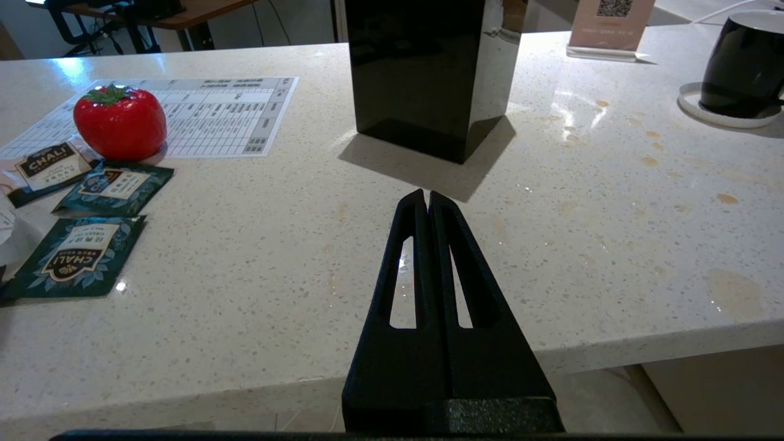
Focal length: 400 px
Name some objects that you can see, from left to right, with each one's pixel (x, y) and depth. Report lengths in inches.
- green tea bag packet: [49, 169]; 16.1 in
- green tea bag packet: [80, 256]; 12.7 in
- green tea bag packet: [111, 188]; 14.8 in
- red tomato: [119, 124]; 15.3 in
- white printed paper: [209, 118]; 19.5 in
- black box: [432, 77]; 14.5 in
- white coaster: [688, 99]; 19.9 in
- black mug: [743, 78]; 17.6 in

